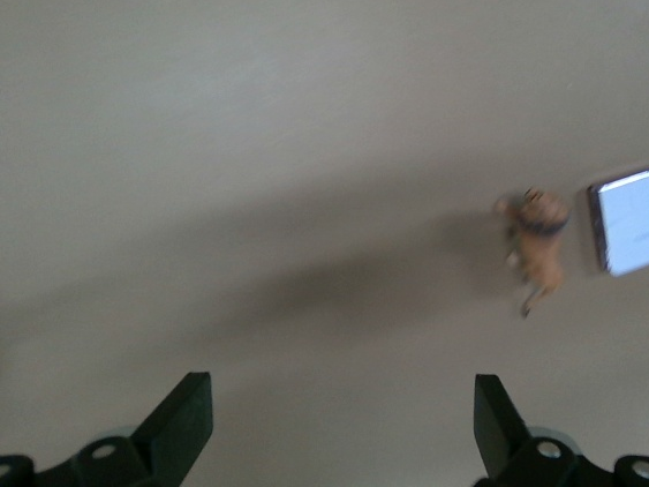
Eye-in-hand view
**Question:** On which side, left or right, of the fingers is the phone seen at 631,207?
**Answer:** right

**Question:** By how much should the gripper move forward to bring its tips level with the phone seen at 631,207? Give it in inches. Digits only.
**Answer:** 9.8

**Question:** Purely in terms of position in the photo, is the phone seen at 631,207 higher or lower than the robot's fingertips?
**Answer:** higher

